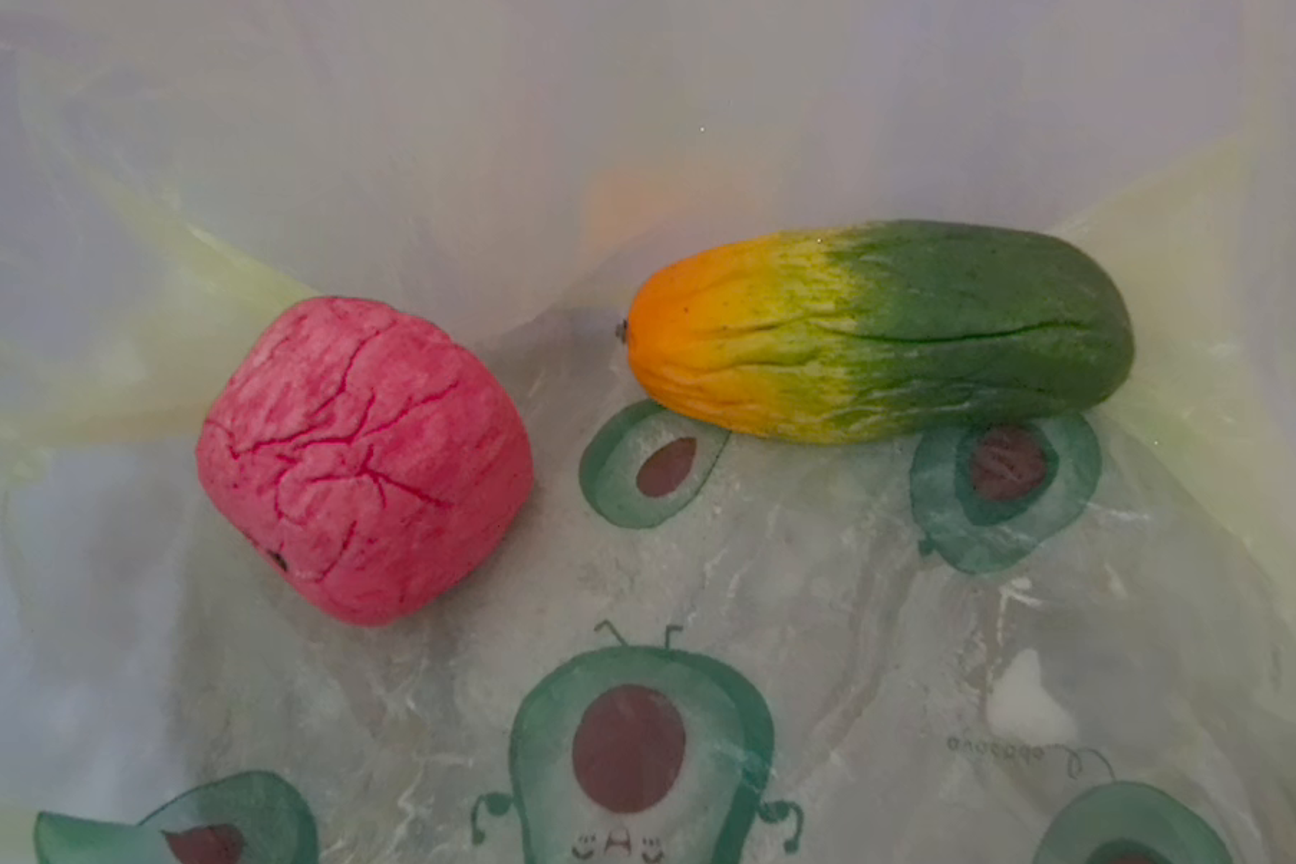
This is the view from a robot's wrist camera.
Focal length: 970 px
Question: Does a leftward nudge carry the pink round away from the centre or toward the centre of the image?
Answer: away from the centre

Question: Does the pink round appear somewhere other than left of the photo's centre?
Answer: no

